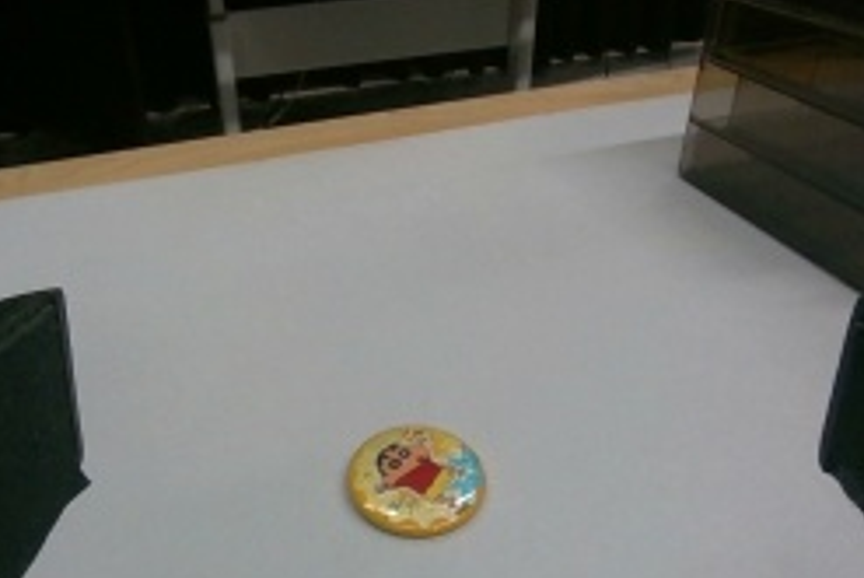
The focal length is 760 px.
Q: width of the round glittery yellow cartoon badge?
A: The real-world width of the round glittery yellow cartoon badge is close to 4.4 cm.
